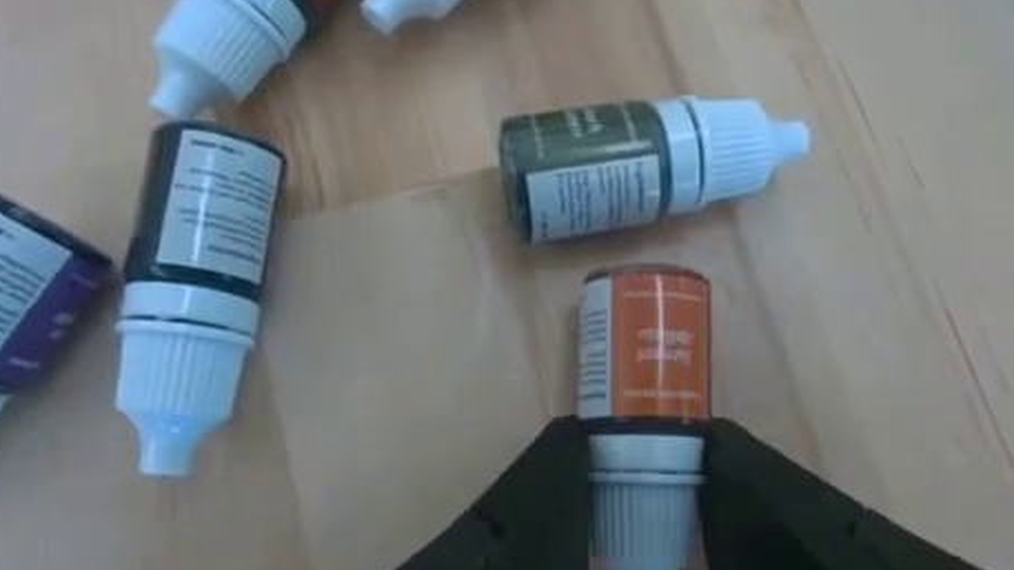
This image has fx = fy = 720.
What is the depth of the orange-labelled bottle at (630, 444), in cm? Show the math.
True size ≈ 1.5 cm
Opposite edges: (591, 444), (702, 444)
Apparent size = 702 − 591 = 111 px
Distance = focal length × true size / apparent size = 720 × 1.5 / 111 = 9.7 cm
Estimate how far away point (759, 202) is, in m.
0.123
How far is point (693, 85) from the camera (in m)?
0.127
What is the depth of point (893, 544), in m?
0.066
